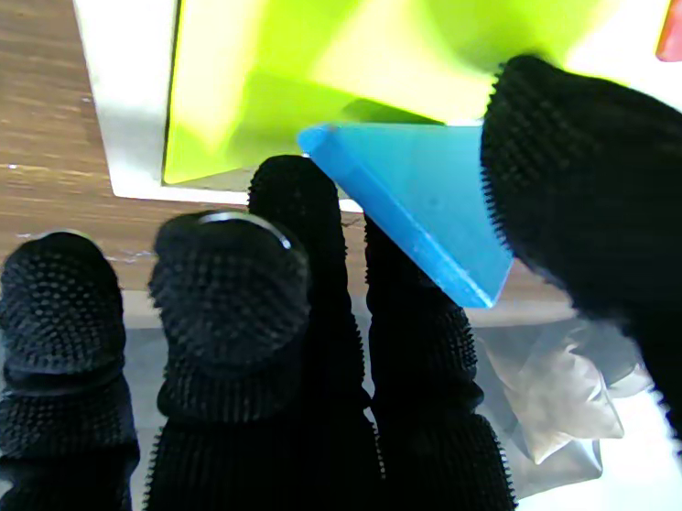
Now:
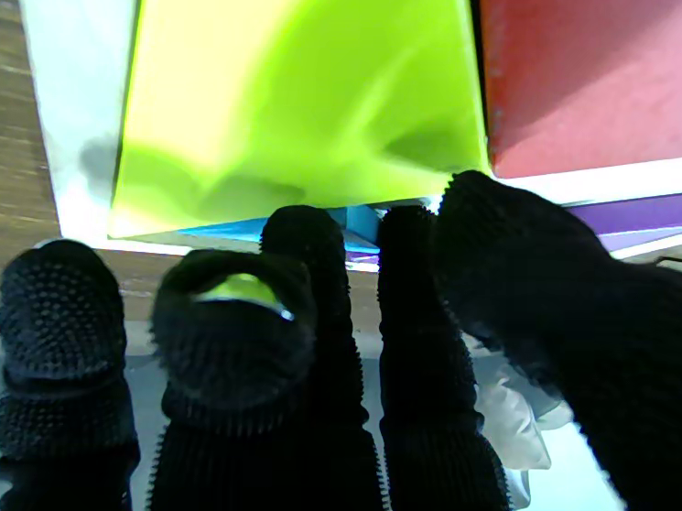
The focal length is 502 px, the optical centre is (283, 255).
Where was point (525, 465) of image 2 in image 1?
[596, 434]
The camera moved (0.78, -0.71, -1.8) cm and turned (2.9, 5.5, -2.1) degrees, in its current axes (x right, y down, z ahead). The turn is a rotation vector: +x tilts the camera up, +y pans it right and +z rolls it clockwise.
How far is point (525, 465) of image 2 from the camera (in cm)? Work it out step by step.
Same point in image 1: (596, 434)
Lens distortion: small
With the camera's turn undone = (596, 434) rotated by (-2.9, -5.5, 2.1) degrees = (531, 463)
Shift in x = 531 − 525 = 6 px, too small to triangulate
Depth ≈ 61.6 cm
